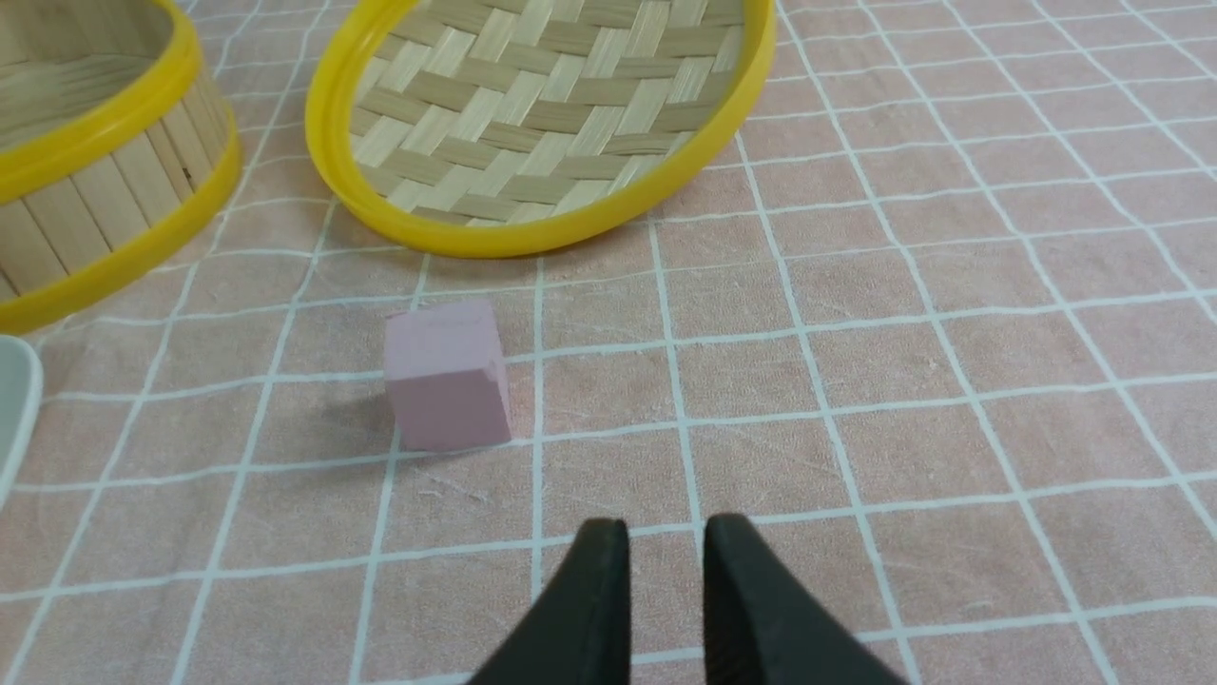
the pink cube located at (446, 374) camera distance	26 cm
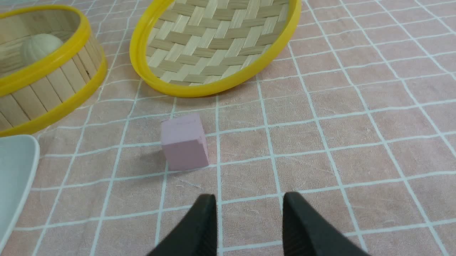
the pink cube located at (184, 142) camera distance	26 cm
